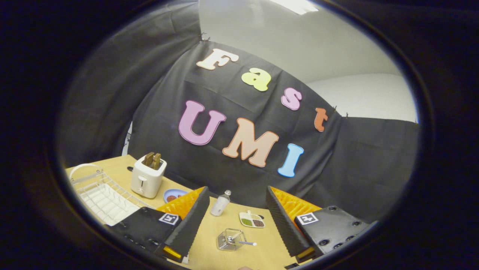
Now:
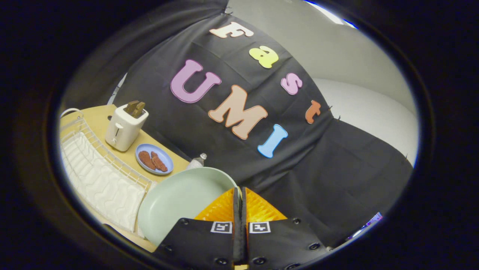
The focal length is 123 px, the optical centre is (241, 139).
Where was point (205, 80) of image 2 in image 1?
[210, 119]
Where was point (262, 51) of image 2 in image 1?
[253, 75]
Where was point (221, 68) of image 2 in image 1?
[221, 103]
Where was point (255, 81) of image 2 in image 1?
[256, 108]
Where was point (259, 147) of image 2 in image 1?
[279, 169]
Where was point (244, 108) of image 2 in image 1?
[255, 138]
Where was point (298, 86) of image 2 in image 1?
[299, 99]
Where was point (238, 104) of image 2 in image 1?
[248, 136]
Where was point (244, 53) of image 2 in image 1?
[238, 81]
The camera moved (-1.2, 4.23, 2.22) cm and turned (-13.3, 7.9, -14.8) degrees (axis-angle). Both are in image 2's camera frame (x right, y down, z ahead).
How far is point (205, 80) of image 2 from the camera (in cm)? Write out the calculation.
In image 1: (210, 119)
Lens distortion: too large to triangulate
Depth ≈ 71.7 cm
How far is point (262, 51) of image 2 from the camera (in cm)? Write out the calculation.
In image 1: (253, 75)
Lens distortion: too large to triangulate
Depth ≈ 77.2 cm
